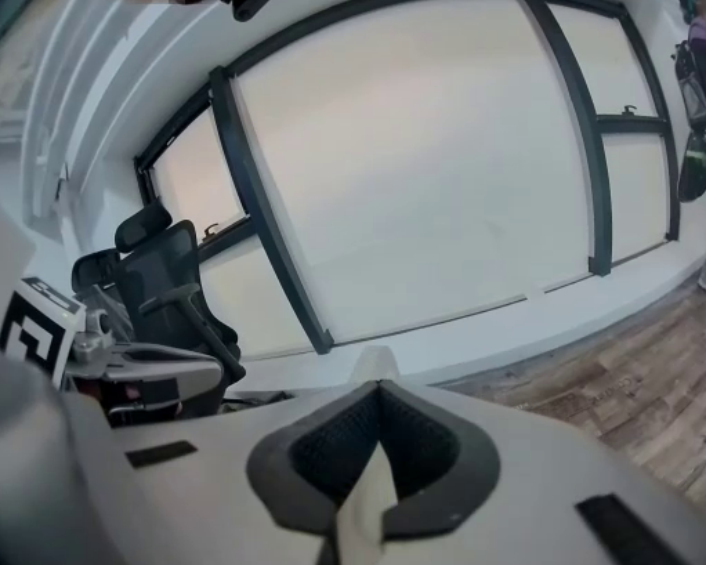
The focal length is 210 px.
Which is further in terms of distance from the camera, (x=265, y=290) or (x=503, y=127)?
(x=265, y=290)

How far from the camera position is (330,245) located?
1031 mm

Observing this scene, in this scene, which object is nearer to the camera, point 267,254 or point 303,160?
point 303,160

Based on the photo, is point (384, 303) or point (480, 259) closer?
point (480, 259)

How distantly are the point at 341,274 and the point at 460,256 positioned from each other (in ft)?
1.963

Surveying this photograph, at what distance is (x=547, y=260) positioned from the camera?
2.628ft

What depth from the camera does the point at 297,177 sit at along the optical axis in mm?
944

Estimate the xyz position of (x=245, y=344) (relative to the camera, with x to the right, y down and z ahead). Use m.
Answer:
(-0.794, 0.453, 1.437)

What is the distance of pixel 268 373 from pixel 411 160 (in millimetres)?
1380

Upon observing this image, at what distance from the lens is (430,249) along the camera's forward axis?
93.0 cm

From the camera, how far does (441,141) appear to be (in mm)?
747

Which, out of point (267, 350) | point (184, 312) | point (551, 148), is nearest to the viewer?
point (184, 312)

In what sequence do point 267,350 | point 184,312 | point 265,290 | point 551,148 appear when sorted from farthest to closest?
1. point 267,350
2. point 265,290
3. point 551,148
4. point 184,312

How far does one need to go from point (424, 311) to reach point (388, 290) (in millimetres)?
224

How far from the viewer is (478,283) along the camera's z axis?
93.3 centimetres

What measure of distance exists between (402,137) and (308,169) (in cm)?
45.6

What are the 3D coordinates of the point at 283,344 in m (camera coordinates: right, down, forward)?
(-0.461, 0.410, 1.339)

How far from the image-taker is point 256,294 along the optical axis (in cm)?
123.7

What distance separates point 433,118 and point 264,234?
37.34 inches

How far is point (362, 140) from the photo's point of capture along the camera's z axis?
0.821 m

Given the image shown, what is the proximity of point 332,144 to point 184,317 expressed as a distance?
35.10 inches

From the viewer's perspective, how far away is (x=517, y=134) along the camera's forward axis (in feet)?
2.112

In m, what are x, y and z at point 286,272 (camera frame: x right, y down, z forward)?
(-0.337, -0.048, 1.046)
